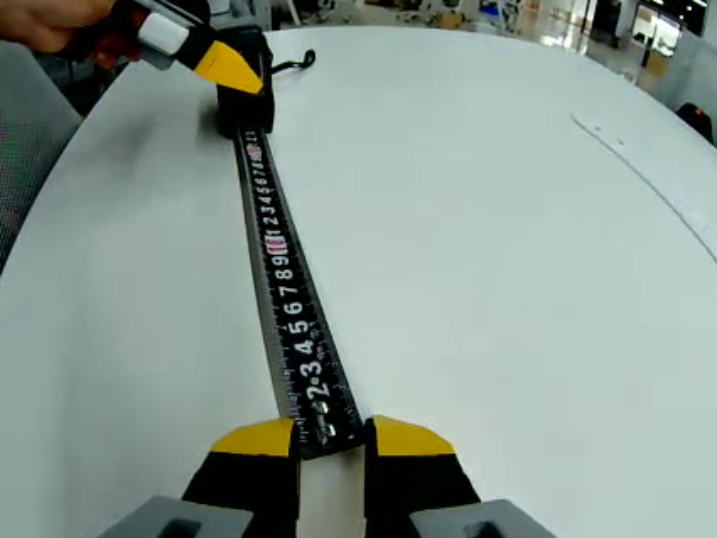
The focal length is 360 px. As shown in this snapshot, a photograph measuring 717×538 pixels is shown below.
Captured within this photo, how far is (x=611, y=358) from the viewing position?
6.05 inches

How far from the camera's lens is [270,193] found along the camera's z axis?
207 mm

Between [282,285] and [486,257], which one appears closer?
[282,285]

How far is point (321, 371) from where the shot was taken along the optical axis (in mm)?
133

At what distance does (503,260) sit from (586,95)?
470mm

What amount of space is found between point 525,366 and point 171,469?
15.9 cm

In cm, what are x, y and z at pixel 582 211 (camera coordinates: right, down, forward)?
(17.3, -4.0, 23.3)

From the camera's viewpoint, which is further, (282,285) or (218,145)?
(218,145)

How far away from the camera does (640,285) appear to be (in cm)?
18.8

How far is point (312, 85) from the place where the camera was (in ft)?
1.133

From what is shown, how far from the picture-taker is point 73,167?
238mm

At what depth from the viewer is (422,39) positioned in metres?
0.533

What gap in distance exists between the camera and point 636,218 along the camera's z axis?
237 mm

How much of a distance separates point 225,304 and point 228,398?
48 millimetres

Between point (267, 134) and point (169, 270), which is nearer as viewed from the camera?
point (169, 270)

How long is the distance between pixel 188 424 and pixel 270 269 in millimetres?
82

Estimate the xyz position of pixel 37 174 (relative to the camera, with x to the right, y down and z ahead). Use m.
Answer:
(-0.326, -0.090, 0.245)

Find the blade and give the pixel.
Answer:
(282,267)
